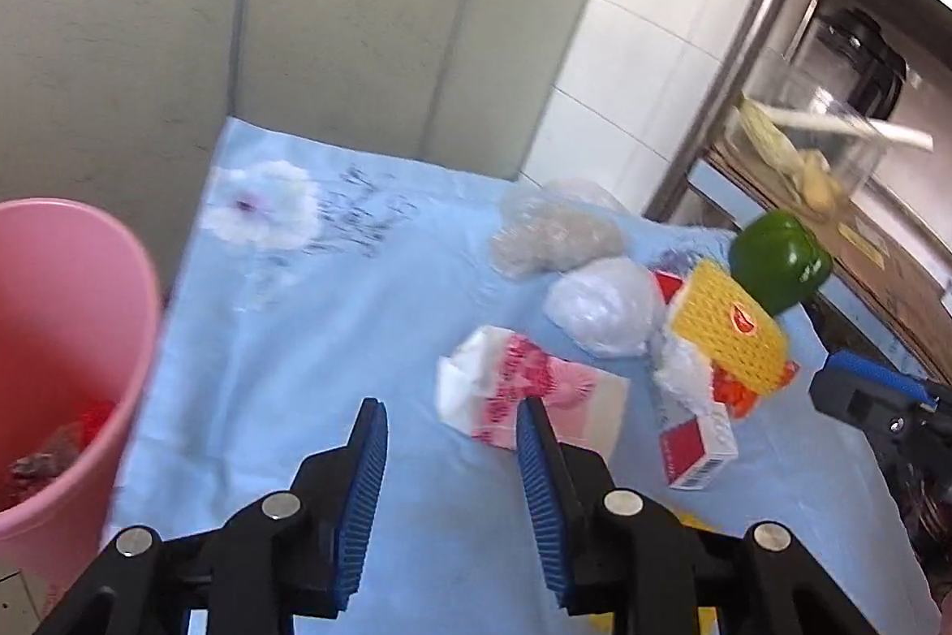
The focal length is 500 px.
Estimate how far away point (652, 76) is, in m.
0.93
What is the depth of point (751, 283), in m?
0.38
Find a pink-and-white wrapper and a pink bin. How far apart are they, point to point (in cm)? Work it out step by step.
Pink-and-white wrapper: pixel (497, 367), depth ≈ 22.7 cm
Pink bin: pixel (23, 312), depth ≈ 26.8 cm
Difference across the image ≈ 33.9 cm
Depth difference = 26.8 - 22.7 = 4.1 cm
Distance = √(difference across the image² + depth difference²) = √(33.9² + 4.1²) = 34.1 cm
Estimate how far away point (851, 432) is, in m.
0.31
